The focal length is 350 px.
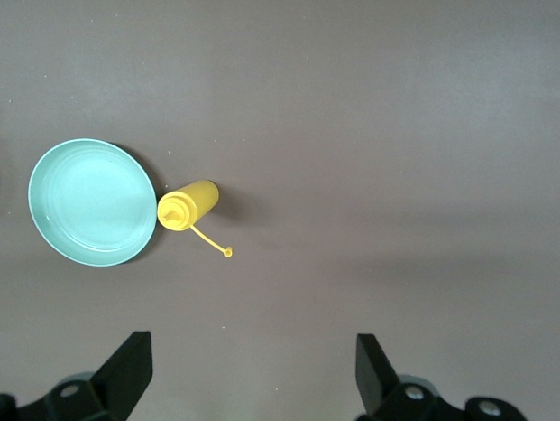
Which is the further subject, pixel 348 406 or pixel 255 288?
pixel 348 406

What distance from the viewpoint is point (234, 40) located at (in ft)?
1.64

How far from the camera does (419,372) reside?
0.60m

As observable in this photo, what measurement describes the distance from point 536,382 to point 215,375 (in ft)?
1.85

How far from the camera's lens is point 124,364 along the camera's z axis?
4.84 inches

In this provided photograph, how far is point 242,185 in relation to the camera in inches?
21.36

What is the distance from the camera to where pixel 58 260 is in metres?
0.58

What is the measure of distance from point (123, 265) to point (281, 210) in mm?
280

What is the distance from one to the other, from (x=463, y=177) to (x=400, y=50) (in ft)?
0.69

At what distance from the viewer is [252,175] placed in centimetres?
53.9

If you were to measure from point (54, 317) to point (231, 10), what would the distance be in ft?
1.90

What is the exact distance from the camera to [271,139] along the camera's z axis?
52.6 cm

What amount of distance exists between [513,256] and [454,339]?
0.555 ft

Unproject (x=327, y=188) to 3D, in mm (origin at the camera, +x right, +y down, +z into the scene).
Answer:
(74, -34, 540)

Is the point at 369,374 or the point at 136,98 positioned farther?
the point at 136,98

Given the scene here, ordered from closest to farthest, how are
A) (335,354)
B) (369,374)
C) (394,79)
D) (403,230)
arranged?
(369,374), (394,79), (403,230), (335,354)

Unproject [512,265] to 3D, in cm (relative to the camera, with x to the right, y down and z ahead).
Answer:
(37.6, 8.8, 55.8)

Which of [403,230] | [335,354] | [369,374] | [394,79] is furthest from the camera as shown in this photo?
[335,354]

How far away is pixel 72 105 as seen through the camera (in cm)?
52.4

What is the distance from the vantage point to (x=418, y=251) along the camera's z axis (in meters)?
0.56

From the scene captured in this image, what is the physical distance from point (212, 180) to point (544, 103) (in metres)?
0.50

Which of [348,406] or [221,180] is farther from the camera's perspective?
[348,406]

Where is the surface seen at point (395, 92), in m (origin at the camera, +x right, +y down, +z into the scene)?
(0.168, -0.171, 0.507)
